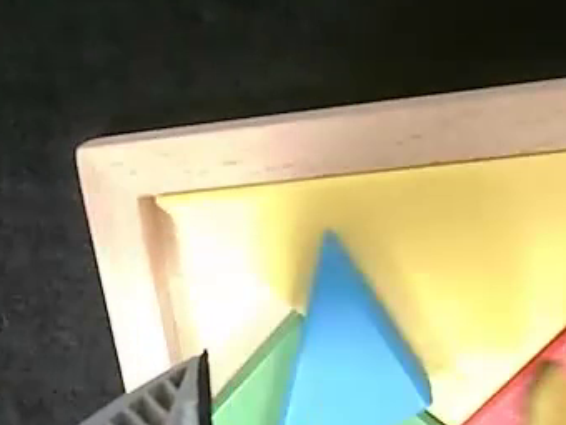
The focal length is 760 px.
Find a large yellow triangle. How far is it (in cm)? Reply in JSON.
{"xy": [481, 255], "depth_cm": 12.8}
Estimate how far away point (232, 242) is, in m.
0.135
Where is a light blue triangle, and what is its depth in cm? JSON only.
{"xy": [357, 382], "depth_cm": 13.6}
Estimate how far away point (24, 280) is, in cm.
14.7
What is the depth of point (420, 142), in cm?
12.3
